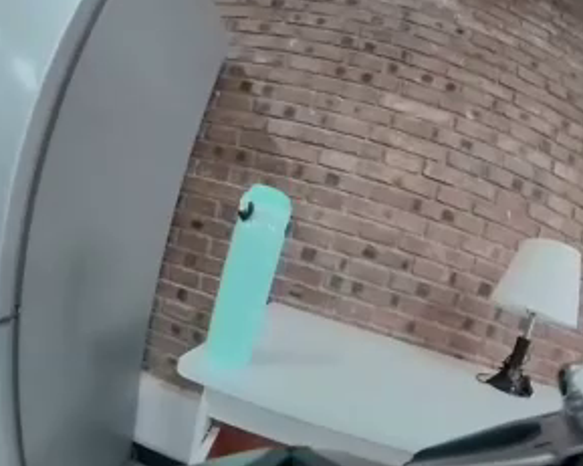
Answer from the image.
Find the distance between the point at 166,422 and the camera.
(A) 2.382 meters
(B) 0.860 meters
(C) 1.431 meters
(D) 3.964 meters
(B)
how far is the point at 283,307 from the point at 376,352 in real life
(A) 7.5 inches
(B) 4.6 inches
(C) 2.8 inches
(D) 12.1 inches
(D)
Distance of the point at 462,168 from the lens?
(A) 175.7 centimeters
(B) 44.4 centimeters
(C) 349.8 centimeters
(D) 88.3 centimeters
(D)
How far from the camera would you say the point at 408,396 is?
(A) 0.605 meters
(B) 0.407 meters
(B)
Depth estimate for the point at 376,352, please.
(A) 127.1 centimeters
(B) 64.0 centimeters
(B)
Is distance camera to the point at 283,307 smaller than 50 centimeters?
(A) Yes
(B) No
(B)
